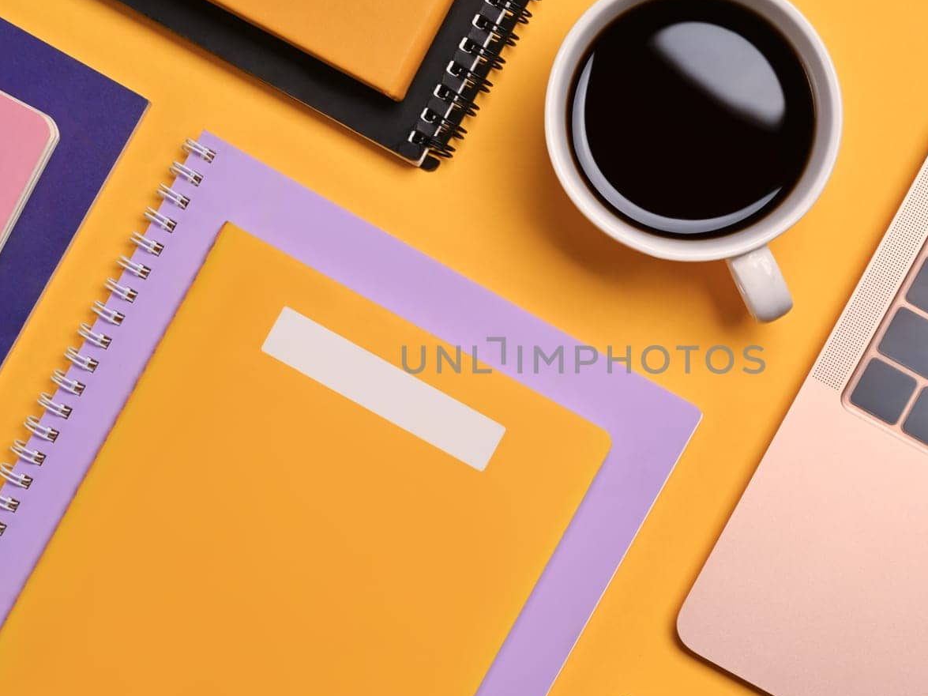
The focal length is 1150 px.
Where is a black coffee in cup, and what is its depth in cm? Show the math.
Position in the image: (692, 115)
Opposite edges: (578, 75), (805, 158)
Size in pixels = sqrt((805 - 578)^2 + (158 - 75)^2) = 242 px
Real size: about 7.3 cm
Distance = focal length * real size / size in pixels = 1150 * 7.3 / 242 = 34.7 cm
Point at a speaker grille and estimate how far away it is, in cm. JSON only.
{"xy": [900, 246], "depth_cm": 36.1}
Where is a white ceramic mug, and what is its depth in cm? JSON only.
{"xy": [770, 225], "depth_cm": 32.7}
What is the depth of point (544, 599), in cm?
36.6
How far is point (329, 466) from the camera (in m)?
0.358
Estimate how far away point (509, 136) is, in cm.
37.3
